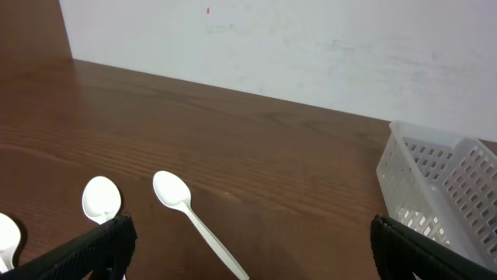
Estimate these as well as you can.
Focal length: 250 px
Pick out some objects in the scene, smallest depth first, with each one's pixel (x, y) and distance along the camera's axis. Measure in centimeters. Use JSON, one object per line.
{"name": "white plastic spoon", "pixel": [101, 197], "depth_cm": 28.5}
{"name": "white plastic spoon", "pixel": [169, 189], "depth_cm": 30.8}
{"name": "white plastic basket", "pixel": [442, 186], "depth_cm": 39.0}

